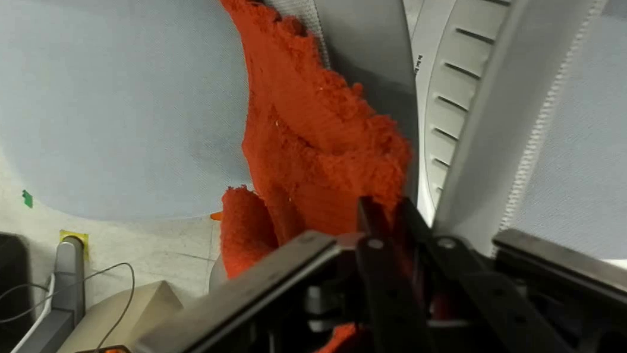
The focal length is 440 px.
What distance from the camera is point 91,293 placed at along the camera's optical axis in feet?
4.423

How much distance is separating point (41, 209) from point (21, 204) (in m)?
0.060

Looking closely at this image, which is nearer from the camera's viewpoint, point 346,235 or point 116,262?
point 346,235

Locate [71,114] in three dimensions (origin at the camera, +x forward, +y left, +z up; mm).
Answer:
(688, 380, 97)

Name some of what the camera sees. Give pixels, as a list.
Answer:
- towel (311, 139)

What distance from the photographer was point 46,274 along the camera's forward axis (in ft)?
4.402

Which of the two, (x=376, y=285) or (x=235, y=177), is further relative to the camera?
(x=235, y=177)

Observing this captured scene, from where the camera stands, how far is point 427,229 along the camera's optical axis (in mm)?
140

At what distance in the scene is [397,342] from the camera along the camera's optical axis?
3.10 inches

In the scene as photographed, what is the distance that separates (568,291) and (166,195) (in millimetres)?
685

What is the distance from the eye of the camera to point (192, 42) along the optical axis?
25.22 inches

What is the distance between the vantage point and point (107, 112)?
68.2 centimetres

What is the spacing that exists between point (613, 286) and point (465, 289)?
0.039m

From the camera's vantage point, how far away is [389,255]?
11.9cm

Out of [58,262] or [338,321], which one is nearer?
[338,321]

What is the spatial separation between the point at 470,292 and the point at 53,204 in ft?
2.633

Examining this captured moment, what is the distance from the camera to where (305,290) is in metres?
0.111

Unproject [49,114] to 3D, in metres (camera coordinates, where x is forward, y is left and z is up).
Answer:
(0.691, 0.416, 0.097)
